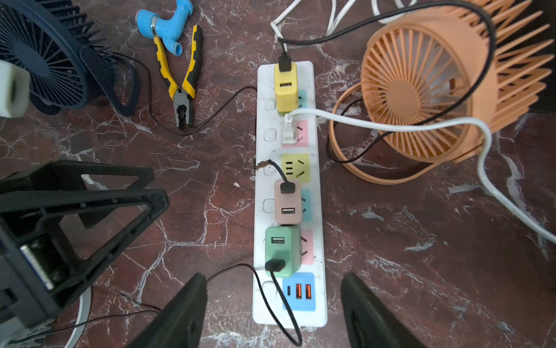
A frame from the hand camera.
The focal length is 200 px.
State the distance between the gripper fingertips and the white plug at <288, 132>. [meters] approx 0.166 meters
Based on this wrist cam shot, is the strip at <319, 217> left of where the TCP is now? no
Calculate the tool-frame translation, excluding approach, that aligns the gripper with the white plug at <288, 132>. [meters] Move 0.015 meters right and 0.023 meters up.
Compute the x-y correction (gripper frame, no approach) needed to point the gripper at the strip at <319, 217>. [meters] It's 0.051 meters right and 0.054 meters down in the gripper's frame.
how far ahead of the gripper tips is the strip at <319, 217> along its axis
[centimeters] 11.5 centimeters more.
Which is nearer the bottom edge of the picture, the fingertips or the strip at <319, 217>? The fingertips are nearer the bottom of the picture than the strip at <319, 217>.
